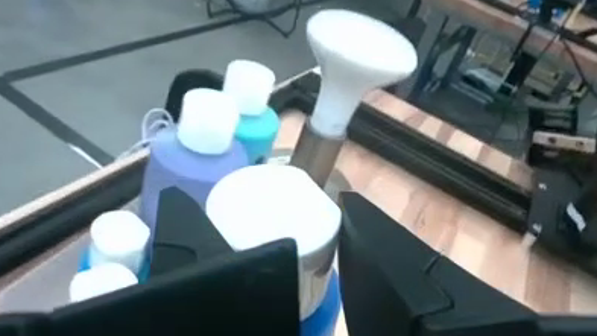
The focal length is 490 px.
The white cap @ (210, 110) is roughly 2.6 centimetres across.
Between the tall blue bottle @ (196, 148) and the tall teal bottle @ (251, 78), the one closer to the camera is the tall blue bottle.
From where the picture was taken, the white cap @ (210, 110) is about 23.0 centimetres away.
